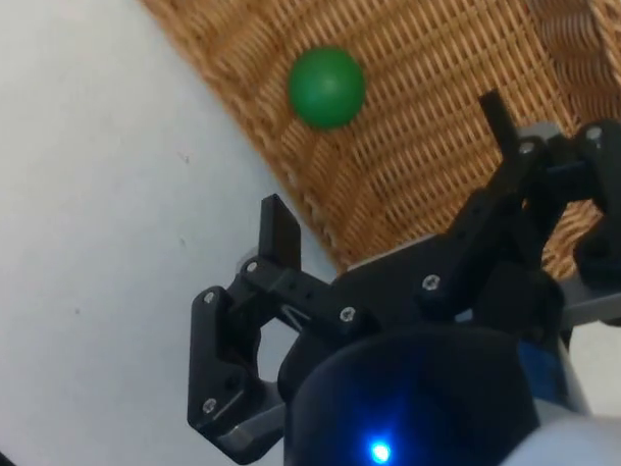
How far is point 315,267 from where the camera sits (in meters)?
0.456

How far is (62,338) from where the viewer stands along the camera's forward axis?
1.670 ft

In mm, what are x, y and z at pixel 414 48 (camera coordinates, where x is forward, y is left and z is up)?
(353, -59, 104)

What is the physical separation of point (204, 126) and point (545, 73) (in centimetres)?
20.8

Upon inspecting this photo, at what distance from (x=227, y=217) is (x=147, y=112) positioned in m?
0.090

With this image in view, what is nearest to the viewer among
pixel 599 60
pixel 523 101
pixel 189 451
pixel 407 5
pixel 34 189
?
pixel 599 60

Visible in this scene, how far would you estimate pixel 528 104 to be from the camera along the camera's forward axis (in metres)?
0.372

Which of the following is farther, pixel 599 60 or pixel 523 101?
pixel 523 101

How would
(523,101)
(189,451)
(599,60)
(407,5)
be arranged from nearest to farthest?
1. (599,60)
2. (407,5)
3. (523,101)
4. (189,451)

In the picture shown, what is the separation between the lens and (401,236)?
42.4 centimetres

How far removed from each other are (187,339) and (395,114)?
0.254 metres

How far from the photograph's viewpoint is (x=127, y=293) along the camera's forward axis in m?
0.479

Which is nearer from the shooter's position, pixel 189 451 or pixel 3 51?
pixel 3 51

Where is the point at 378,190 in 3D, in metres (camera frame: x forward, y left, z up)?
(0.407, -0.045, 0.028)

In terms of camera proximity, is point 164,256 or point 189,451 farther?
point 189,451

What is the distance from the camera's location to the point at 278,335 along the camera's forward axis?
1.625ft

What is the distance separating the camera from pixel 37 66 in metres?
0.382

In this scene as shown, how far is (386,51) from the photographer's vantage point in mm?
356

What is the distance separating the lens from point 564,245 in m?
0.380

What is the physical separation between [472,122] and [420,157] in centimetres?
3.7

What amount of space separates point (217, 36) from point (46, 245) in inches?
8.93

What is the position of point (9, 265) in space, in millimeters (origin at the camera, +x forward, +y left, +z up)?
(469, 227, -25)

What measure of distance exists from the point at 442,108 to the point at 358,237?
0.303 feet
